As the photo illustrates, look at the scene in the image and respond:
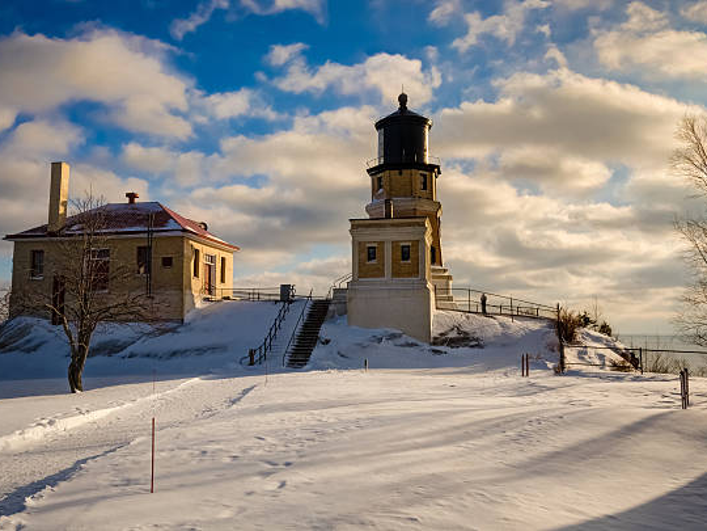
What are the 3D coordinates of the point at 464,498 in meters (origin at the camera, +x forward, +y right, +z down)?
(6.49, 1.37, 2.89)

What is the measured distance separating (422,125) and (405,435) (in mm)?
34526

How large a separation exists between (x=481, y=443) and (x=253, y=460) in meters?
3.99

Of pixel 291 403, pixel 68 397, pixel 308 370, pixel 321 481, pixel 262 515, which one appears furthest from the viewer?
pixel 308 370

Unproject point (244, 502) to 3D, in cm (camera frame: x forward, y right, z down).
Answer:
(634, -132, 287)

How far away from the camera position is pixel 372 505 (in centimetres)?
623

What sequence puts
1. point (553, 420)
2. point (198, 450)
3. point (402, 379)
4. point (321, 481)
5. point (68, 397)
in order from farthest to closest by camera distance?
1. point (402, 379)
2. point (68, 397)
3. point (553, 420)
4. point (198, 450)
5. point (321, 481)

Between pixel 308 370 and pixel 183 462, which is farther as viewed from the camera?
pixel 308 370

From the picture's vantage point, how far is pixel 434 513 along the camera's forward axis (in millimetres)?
5992

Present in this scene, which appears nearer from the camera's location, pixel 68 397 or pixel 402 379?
pixel 68 397

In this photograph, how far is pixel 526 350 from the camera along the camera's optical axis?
28.8 meters

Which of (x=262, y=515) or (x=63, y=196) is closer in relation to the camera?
(x=262, y=515)

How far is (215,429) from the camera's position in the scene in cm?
1074

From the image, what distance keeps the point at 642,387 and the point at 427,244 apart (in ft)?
53.5

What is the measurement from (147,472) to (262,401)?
6.89 meters

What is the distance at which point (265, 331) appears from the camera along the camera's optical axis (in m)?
30.3

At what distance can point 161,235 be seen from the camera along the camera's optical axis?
32.6 metres

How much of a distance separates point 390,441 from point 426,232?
77.7 feet

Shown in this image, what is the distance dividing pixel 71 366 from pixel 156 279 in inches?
526

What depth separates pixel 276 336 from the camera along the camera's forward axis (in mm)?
29697

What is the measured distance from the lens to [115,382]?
22.3 meters

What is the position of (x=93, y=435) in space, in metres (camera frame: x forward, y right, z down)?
(10.96, -5.46, 3.58)

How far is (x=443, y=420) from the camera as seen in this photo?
11111mm
